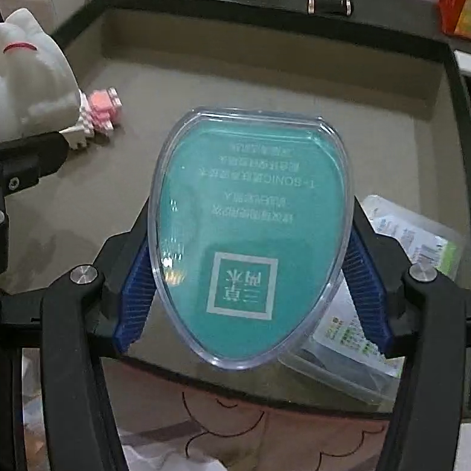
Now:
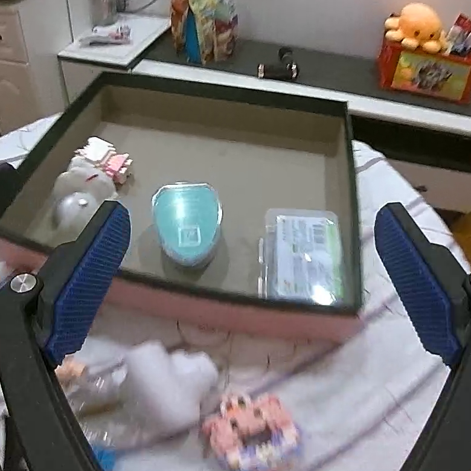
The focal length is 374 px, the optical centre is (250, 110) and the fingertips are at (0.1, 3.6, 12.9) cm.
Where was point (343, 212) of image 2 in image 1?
[454, 197]
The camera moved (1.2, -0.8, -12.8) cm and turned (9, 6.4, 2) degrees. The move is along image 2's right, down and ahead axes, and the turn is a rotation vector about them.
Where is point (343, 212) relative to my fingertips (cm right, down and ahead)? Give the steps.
Same point in image 1: (454, 197)
Lens distortion: too large to triangulate
Estimated depth ≈ 29.3 cm
Right of the camera ≈ 7.7 cm
Down from the camera ≈ 8.4 cm
Offset = (right, down, depth) - fingertips = (7.7, 8.4, 29.3) - (0.1, 3.6, 12.9) = (7.6, 4.8, 16.4) cm
Between the fingers? no
